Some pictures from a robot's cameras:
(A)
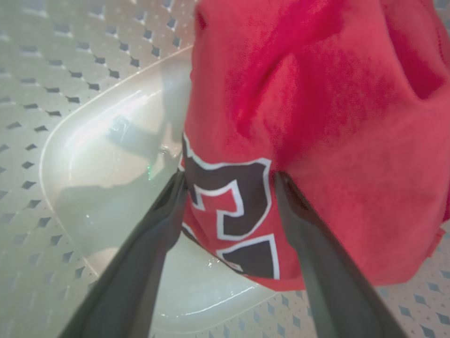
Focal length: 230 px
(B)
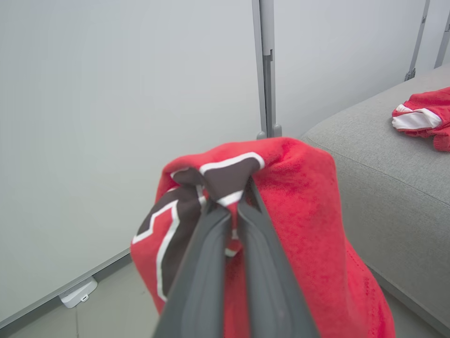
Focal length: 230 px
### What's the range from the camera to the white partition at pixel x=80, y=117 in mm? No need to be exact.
507 mm

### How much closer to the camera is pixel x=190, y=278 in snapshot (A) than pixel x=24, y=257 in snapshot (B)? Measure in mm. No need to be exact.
394 mm

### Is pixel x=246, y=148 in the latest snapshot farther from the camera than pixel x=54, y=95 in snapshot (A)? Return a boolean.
False

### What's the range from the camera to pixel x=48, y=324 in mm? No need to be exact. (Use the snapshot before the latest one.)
123 mm

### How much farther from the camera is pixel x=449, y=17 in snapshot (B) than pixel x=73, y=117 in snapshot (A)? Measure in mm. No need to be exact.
895 mm

